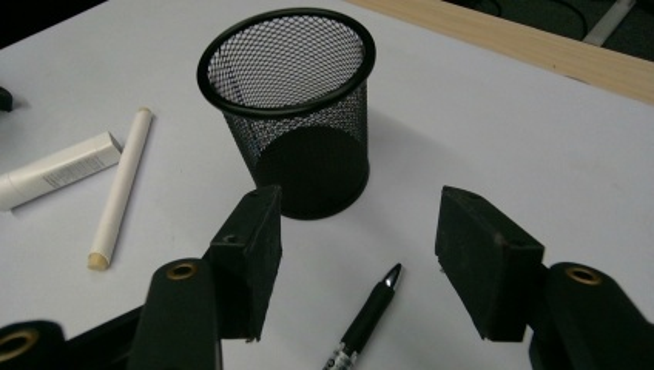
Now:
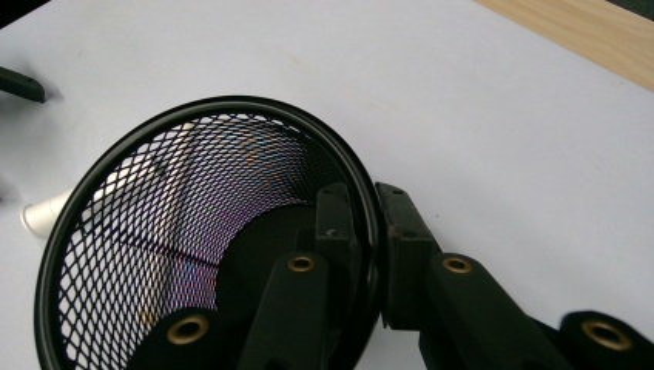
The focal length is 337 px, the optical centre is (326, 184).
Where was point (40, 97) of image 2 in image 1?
[7, 107]
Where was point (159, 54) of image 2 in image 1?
[121, 69]
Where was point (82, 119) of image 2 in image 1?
[47, 121]
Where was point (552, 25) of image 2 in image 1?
[447, 29]
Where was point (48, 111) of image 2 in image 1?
[15, 118]
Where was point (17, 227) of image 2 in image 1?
out of view
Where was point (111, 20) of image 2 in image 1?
[80, 49]
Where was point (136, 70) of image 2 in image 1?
[100, 81]
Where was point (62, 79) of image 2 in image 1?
[30, 93]
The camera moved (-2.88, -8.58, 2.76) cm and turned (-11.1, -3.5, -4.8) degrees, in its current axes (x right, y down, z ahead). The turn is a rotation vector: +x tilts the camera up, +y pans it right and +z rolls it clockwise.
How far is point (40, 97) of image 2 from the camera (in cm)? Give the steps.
Same point in image 1: (7, 107)
Lens distortion: small
With the camera's turn undone = (7, 107) rotated by (11.1, 3.5, 4.8) degrees = (33, 14)
Shift in y = 14 - 97 = -83 px
Pixels from centre = 14 - 184 = -170 px
Depth = (focal length * move down - pixels from centre * move ahead) / shift = (337 * (-8.58) - (-170) * 2.76) / (-83) = (-2891.46 - (-469.2)) / (-83) = -2422.26 / (-83) = 29.2 cm
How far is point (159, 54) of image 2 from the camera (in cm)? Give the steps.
Same point in image 1: (121, 69)
Lens distortion: small
With the camera's turn undone = (121, 69) rotated by (11.1, 3.5, 4.8) degrees = (144, -22)
Shift in y = -22 - 54 = -76 px
Pixels from centre = -22 - 184 = -206 px
Depth = (focal length * move down - pixels from centre * move ahead) / shift = (337 * (-8.58) - (-206) * 2.76) / (-76) = (-2891.46 - (-568.56)) / (-76) = -2322.9 / (-76) = 30.6 cm
